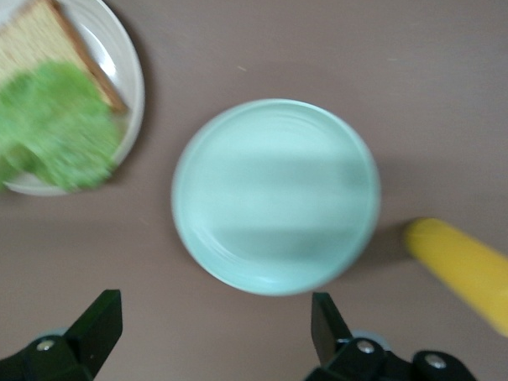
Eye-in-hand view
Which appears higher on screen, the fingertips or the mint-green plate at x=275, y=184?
the mint-green plate at x=275, y=184
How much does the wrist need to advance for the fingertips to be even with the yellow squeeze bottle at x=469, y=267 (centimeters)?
approximately 9 cm
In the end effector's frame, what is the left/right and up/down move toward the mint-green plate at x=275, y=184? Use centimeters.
right by 5 cm, up by 4 cm
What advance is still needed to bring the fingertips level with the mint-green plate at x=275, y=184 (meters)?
approximately 0.18 m
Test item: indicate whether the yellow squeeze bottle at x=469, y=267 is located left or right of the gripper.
right
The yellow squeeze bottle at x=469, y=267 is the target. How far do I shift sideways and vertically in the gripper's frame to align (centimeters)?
right by 19 cm, down by 2 cm
